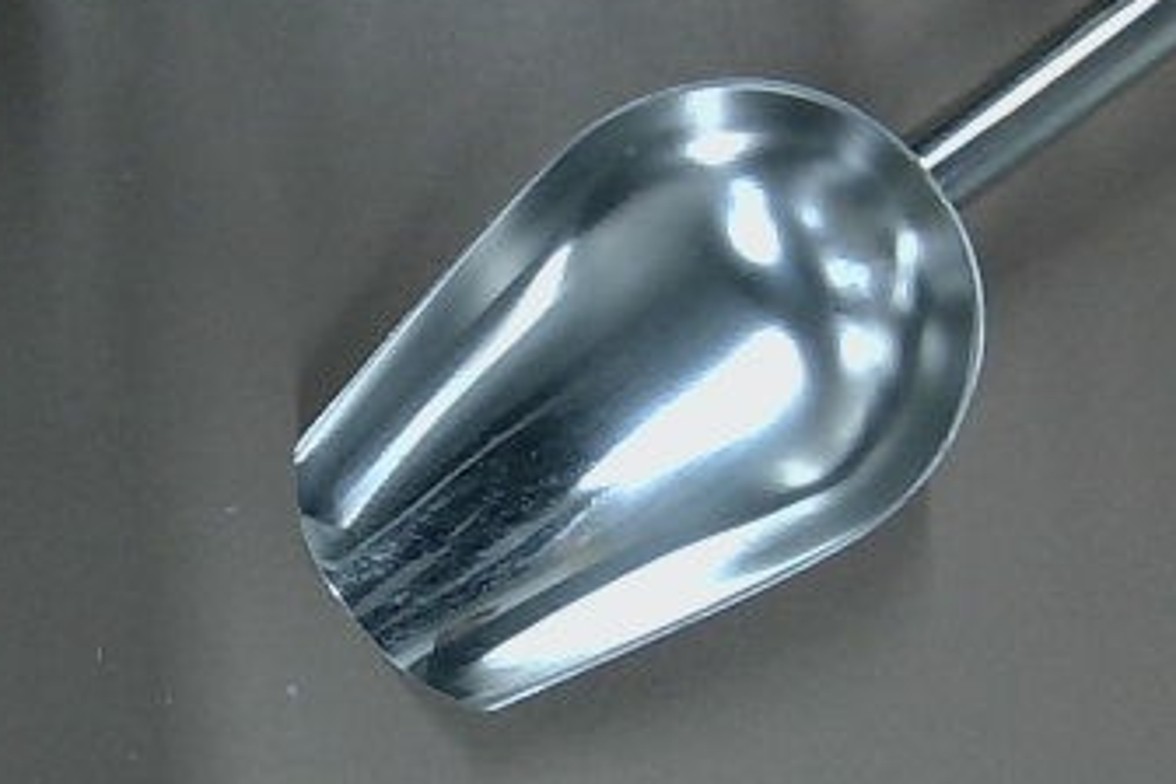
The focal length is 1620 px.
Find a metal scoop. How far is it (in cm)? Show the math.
Pixel: (691, 369)
Edges: (764, 81), (947, 447)
Apparent size = √((947 - 764)² + (447 - 81)²) = 409 px
True size ≈ 8.0 cm
Depth = focal length × true size / apparent size = 1620 × 8.0 / 409 = 31.7 cm
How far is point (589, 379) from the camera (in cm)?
33.8
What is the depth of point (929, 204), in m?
0.310
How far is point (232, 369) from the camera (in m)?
0.360
